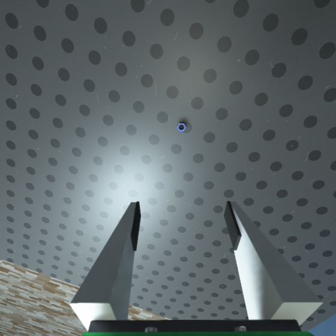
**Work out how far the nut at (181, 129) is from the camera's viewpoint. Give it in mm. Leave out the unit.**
240

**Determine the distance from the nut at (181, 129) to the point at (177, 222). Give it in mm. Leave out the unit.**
148

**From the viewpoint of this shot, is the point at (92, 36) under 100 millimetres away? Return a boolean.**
false

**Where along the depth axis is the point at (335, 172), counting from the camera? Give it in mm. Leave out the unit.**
245

